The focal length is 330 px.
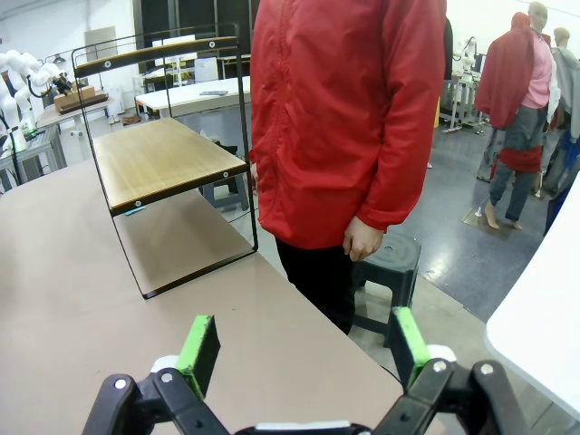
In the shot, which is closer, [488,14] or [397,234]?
[397,234]

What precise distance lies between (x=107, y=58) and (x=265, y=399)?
423 mm

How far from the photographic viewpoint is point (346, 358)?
1.250 feet

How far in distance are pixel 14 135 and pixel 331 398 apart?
95.25 inches

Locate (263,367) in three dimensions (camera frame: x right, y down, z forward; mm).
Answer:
(-33, 171, 372)

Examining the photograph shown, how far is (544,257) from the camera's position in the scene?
51.8 cm

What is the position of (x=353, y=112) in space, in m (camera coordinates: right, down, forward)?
(0.105, -0.190, 0.515)

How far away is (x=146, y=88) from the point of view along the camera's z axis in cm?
469.1

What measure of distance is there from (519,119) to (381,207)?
187.8 centimetres

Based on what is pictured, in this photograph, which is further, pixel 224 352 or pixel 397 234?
pixel 397 234

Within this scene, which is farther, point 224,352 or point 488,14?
point 488,14

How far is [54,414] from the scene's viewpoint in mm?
282

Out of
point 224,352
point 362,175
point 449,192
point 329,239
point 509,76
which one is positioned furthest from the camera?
point 449,192

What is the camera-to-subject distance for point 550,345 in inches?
13.76

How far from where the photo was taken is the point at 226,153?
0.508m

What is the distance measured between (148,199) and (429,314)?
1.494 meters

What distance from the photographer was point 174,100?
5.652 feet

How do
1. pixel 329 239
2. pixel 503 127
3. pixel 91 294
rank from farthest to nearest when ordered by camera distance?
pixel 503 127 > pixel 329 239 > pixel 91 294

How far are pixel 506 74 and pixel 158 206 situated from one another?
209.7 centimetres

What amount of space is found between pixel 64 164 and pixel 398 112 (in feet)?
10.422

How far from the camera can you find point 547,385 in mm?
295

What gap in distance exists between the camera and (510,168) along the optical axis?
186.8 cm

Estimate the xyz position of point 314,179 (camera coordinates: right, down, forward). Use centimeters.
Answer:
(4.3, -8.6, 59.1)
